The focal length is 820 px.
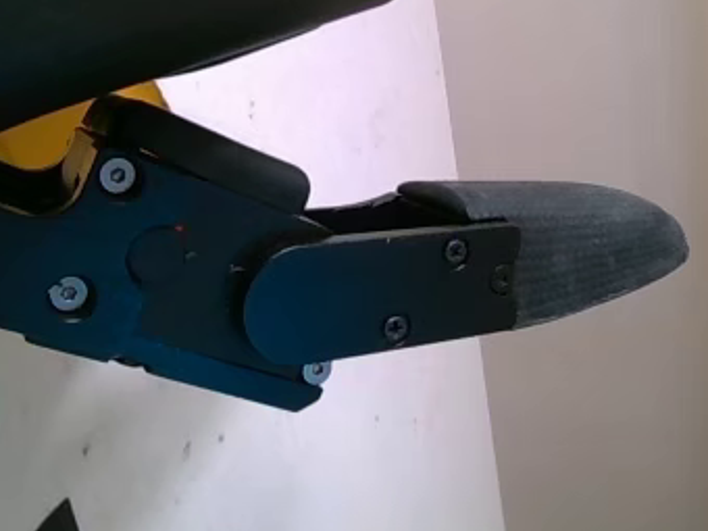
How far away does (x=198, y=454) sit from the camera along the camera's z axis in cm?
29.3

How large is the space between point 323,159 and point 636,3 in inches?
11.52

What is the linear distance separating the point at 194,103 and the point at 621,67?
38.6 cm

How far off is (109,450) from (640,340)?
49.1 centimetres

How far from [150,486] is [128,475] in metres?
0.014

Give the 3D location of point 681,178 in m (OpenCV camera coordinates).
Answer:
(0.237, -0.064, 0.589)

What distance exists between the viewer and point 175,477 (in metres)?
0.278

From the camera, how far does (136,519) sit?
0.841 feet

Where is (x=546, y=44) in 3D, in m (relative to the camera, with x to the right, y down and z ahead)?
(0.139, -0.159, 0.576)

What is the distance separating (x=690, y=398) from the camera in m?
0.648

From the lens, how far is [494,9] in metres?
0.574

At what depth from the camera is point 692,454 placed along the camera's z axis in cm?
66.6

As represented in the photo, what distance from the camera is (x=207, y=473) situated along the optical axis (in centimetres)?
29.7

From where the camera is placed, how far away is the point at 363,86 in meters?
0.447

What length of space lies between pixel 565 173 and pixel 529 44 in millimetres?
100

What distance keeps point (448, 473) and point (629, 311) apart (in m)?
0.186

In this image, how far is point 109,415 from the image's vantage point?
0.244 m

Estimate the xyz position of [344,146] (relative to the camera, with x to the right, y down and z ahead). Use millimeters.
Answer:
(-5, -62, 424)
